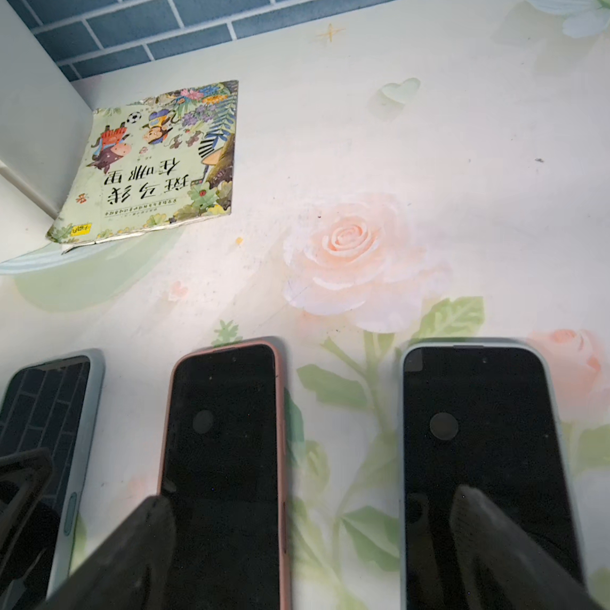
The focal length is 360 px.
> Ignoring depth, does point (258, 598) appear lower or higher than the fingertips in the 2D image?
Lower.
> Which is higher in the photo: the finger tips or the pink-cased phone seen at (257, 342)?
The pink-cased phone seen at (257, 342).
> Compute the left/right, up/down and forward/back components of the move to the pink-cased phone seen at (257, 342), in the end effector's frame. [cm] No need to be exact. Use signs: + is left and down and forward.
[3, 4, 13]
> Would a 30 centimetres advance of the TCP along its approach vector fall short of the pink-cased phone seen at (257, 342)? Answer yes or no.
No.
